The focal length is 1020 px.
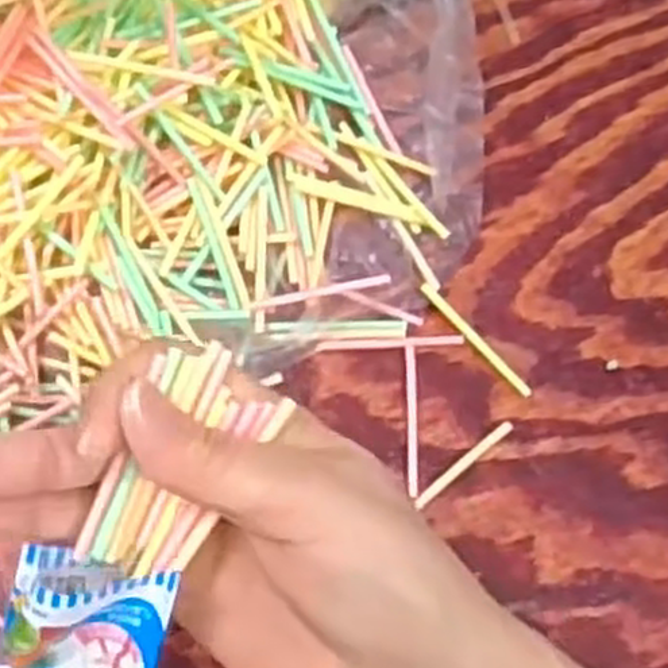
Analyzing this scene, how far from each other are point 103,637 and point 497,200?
0.877 feet

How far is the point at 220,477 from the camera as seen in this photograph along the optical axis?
10.74 inches

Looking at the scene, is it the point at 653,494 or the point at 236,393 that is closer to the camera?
the point at 236,393

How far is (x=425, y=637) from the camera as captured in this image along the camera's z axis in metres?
0.270

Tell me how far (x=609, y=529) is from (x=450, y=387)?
0.081m

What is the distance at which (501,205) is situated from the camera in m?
0.465

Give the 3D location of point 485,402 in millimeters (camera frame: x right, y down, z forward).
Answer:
(60, 28, 439)

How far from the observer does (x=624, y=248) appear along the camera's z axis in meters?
0.470

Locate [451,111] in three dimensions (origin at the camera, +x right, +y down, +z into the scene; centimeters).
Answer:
(4.8, -9.5, 44.2)

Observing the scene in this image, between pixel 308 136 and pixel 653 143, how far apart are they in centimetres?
15.8

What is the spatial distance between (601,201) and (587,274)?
0.117 feet

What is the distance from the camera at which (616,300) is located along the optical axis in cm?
46.2

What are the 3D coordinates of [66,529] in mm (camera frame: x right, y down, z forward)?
(-76, 56, 286)

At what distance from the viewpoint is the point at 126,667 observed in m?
0.284

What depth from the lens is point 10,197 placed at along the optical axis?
405mm

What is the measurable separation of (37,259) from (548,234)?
0.223m

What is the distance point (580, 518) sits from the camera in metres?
0.431

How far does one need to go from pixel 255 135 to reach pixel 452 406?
0.142 metres

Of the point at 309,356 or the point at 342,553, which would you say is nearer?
the point at 342,553

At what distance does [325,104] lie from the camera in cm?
45.9

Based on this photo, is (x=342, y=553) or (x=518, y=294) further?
(x=518, y=294)
